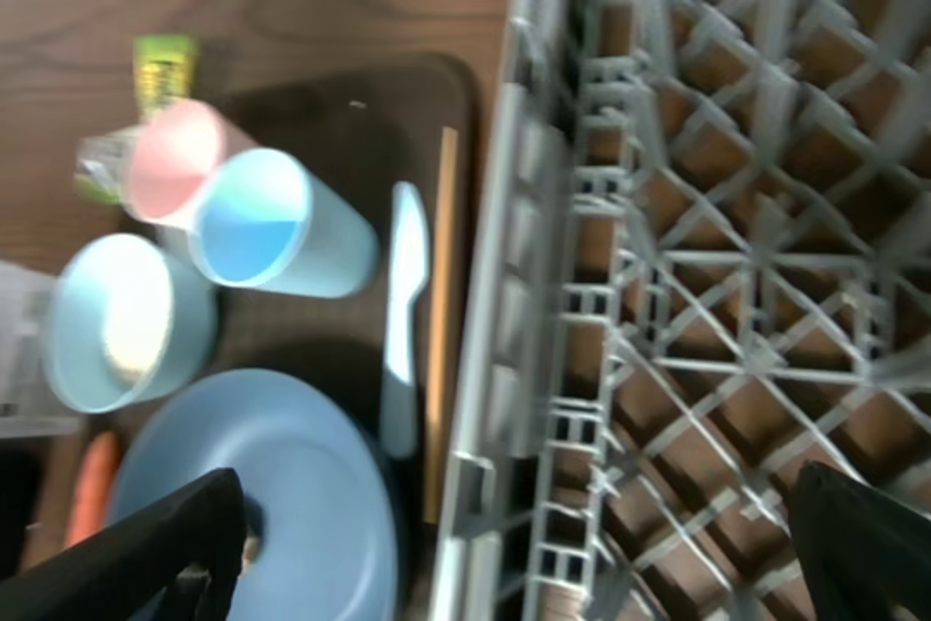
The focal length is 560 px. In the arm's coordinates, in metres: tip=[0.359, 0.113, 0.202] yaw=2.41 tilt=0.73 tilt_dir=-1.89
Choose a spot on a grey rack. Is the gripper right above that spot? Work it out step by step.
Grey rack: at (773, 257)
Spot straight below the gripper: (650, 464)
Error right in the image ~ 0.065 m
Error up in the image ~ 0.098 m
Image right, in the arm's axes = (cos(yaw), sin(yaw)) = (cos(2.41), sin(2.41)) = (-0.744, 0.668)
Image up, in the arm's axes = (-sin(yaw), cos(yaw)) = (-0.668, -0.744)
Move = error right * image right + error up * image up = 0.065 * (-0.744, 0.668) + 0.098 * (-0.668, -0.744) = (-0.114, -0.029) m
Goal = tip + move = (0.359, 0.113) + (-0.114, -0.029) = (0.245, 0.084) m
Length of the move = sqrt((-0.114)**2 + (-0.029)**2) = 0.118 m
Lined up (within 0.02 m)? 0.118 >= 0.02, so no
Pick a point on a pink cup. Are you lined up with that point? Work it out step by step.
Pink cup: at (192, 138)
Spot straight below the gripper: (650, 464)
Error right in the image ~ -0.253 m
Error up in the image ~ 0.186 m
Image right, in the arm's axes = (cos(yaw), sin(yaw)) = (cos(2.41), sin(2.41)) = (-0.744, 0.668)
Image up, in the arm's axes = (-sin(yaw), cos(yaw)) = (-0.668, -0.744)
Move = error right * image right + error up * image up = -0.253 * (-0.744, 0.668) + 0.186 * (-0.668, -0.744) = (0.064, -0.307) m
Goal = tip + move = (0.359, 0.113) + (0.064, -0.307) = (0.423, -0.194) m
Length of the move = sqrt(0.064**2 + (-0.307)**2) = 0.314 m
Lined up (within 0.02 m)? 0.314 >= 0.02, so no
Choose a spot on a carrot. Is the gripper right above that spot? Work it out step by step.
Carrot: at (102, 451)
Spot straight below the gripper: (650, 464)
Error right in the image ~ -0.380 m
Error up in the image ~ 0.000 m
Image right, in the arm's axes = (cos(yaw), sin(yaw)) = (cos(2.41), sin(2.41)) = (-0.744, 0.668)
Image up, in the arm's axes = (-sin(yaw), cos(yaw)) = (-0.668, -0.744)
Move = error right * image right + error up * image up = -0.380 * (-0.744, 0.668) + 0.000 * (-0.668, -0.744) = (0.283, -0.254) m
Goal = tip + move = (0.359, 0.113) + (0.283, -0.254) = (0.642, -0.141) m
Length of the move = sqrt(0.283**2 + (-0.254)**2) = 0.380 m
Lined up (within 0.02 m)? 0.380 >= 0.02, so no
